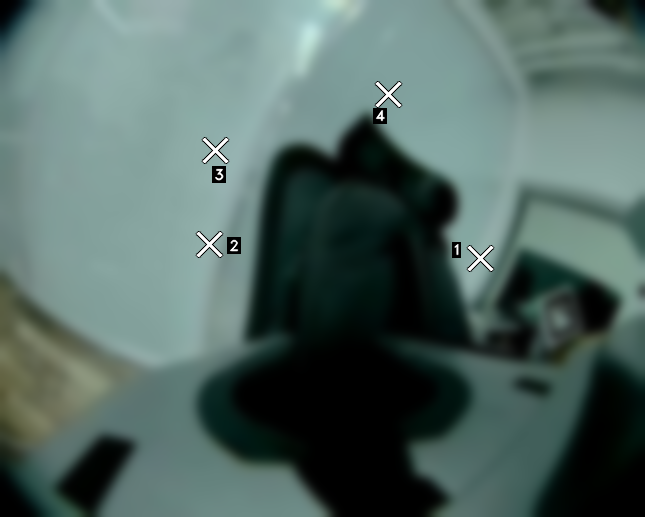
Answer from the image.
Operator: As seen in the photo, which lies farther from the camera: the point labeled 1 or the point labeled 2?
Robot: The point labeled 1
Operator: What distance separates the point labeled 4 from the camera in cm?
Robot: 42.3cm
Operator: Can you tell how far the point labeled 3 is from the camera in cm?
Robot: 38.3cm
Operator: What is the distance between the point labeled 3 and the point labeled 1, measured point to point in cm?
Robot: 142.5cm
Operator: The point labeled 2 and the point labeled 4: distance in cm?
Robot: 76.3cm
